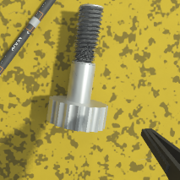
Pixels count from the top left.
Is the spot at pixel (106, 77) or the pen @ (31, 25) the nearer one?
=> The pen @ (31, 25), it seems.
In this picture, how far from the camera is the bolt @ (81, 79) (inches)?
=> Depth: 7.8in.
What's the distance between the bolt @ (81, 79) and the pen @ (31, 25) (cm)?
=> The distance is about 6.2cm.
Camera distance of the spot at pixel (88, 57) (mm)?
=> Approximately 201mm.
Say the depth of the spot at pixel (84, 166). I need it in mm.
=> Estimated at 247mm.
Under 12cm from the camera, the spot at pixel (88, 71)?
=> no
